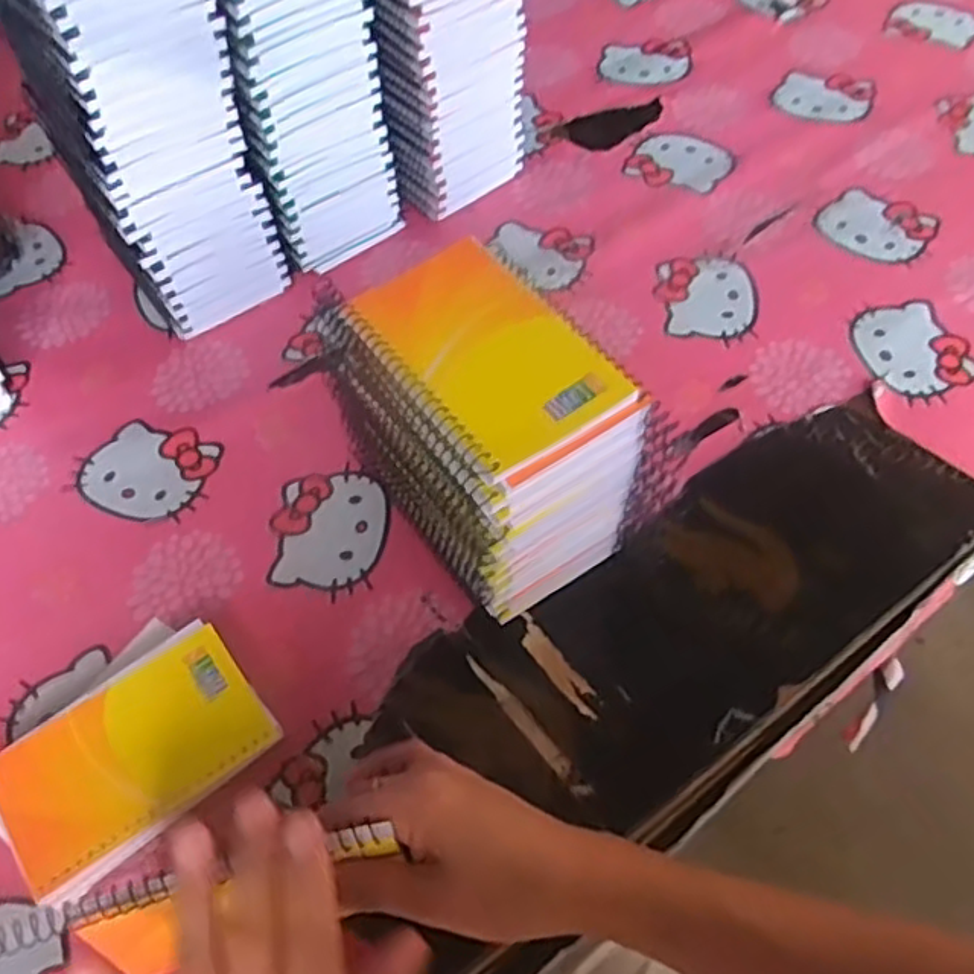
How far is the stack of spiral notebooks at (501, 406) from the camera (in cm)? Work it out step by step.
Edges: (385, 280), (601, 563)
Real size ≈ 18.9 cm
Size in pixels = sqrt((601 - 385)^2 + (563 - 280)^2) = 356 px
Focal length ≈ 880 px
Depth = focal length * real size / size in pixels = 880 * 18.9 / 356 = 46.7 cm
